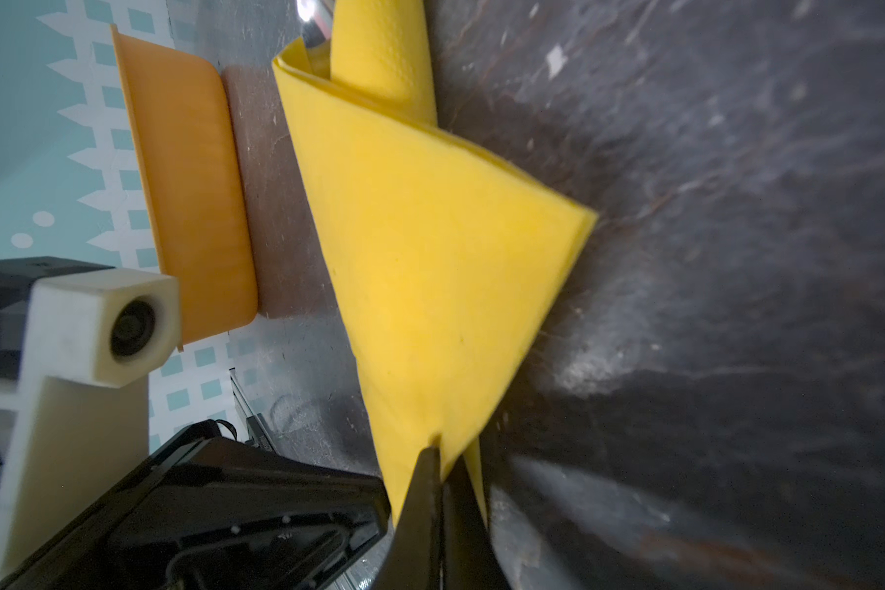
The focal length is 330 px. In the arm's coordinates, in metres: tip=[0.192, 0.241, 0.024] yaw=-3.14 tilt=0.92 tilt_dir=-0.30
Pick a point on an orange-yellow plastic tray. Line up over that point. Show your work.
Orange-yellow plastic tray: at (173, 91)
Spot straight below the gripper: (471, 450)
Error right in the picture ≈ -0.276 m
Error up in the picture ≈ 0.145 m
Picture right, in the arm's axes = (cos(yaw), sin(yaw)) = (cos(-3.14), sin(-3.14)) = (-1.000, -0.002)
Picture up, in the arm's axes = (-sin(yaw), cos(yaw)) = (0.002, -1.000)
Move = error right × picture right + error up × picture up = -0.276 × (-1.000, -0.002) + 0.145 × (0.002, -1.000) = (0.276, -0.144) m
New position = tip + move = (0.192, 0.241) + (0.276, -0.144) = (0.468, 0.097) m
Distance to move = √(0.276² + (-0.144)²) = 0.311 m
Lined up before moving (within 0.02 m)? 0.311 ≥ 0.02, so no
